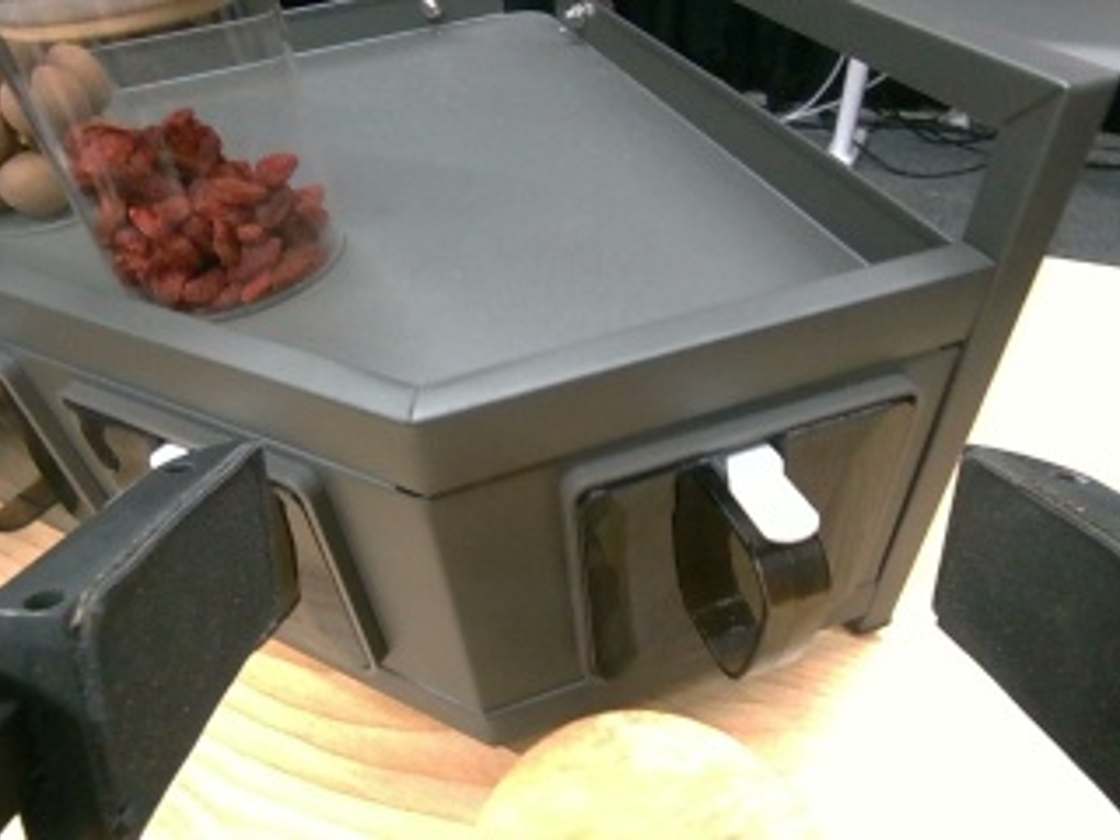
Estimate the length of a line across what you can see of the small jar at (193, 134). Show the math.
Actual size ≈ 5.5 cm
Opposite edges: (61, 168), (295, 109)
Apparent size = √((295 − 61)² + (168 − 109)²) = 241 px
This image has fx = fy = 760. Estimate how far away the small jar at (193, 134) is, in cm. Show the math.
Depth = focal length × actual size / apparent size = 760 × 5.5 / 241 = 17.3 cm
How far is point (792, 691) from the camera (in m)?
0.248
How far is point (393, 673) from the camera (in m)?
0.221
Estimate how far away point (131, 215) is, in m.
0.180
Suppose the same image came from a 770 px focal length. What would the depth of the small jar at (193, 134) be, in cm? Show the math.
Depth = focal length × actual size / apparent size = 770 × 5.5 / 241 = 17.6 cm
